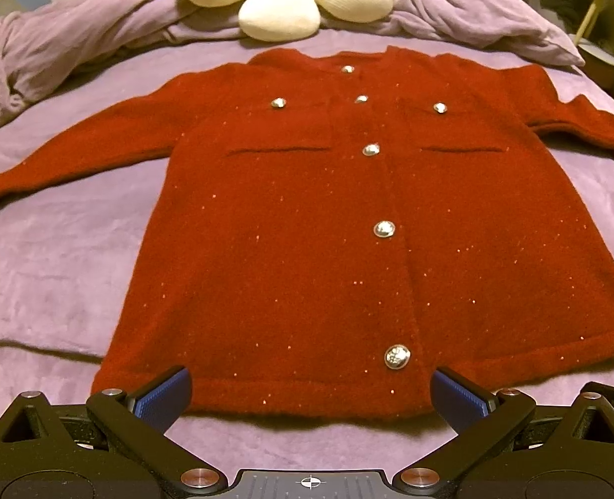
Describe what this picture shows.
A red long-sleeved garment with shiny buttons is spread out on a light purple cover, with a black gripper at the bottom of the view.

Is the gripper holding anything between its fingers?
No, the gripper isn't holding anything.

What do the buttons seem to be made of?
They seem to be made of silvery metal.

Tell me the distance from the viewpoint to the lowest button seen at [396, 356].
237 millimetres.

Compute the depth of the red cardigan seen at [357, 248] in camera coordinates.
296 millimetres.

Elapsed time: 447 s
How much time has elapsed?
447 seconds

